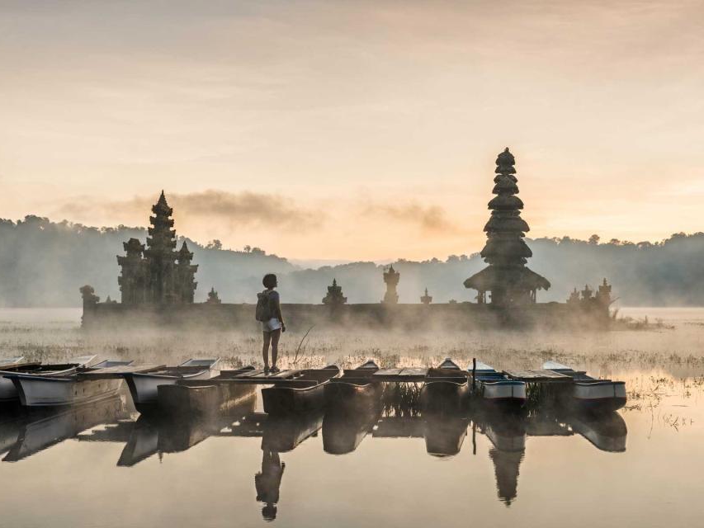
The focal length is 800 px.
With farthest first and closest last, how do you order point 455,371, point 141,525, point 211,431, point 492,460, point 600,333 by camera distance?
point 600,333
point 455,371
point 211,431
point 492,460
point 141,525

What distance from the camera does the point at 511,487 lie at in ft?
37.0

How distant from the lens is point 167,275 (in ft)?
169

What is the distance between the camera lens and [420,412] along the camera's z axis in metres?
17.6

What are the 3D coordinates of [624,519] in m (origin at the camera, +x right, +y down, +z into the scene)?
(3.35, 3.15, 9.76)

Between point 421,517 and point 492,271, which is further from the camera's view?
point 492,271

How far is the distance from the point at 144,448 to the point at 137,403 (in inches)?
127

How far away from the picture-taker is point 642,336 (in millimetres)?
44744

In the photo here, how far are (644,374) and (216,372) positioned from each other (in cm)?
1308

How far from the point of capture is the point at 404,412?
17.6 meters

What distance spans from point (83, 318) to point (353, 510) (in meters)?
44.1

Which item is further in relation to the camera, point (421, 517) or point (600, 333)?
point (600, 333)

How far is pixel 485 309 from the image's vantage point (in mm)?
46378

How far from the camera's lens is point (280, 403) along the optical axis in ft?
52.5

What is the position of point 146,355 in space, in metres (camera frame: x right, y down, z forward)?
(-7.83, 3.48, 30.42)

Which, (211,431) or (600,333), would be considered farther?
(600,333)

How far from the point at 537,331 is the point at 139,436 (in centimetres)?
3321

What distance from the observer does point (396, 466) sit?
1249 centimetres

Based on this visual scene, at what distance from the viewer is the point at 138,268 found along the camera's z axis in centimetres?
5060

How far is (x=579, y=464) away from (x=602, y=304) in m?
36.9

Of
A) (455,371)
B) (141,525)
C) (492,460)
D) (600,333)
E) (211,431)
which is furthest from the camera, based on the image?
(600,333)

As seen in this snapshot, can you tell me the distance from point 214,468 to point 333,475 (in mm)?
1926

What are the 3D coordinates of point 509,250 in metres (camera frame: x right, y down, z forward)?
(10.16, -0.87, 51.16)
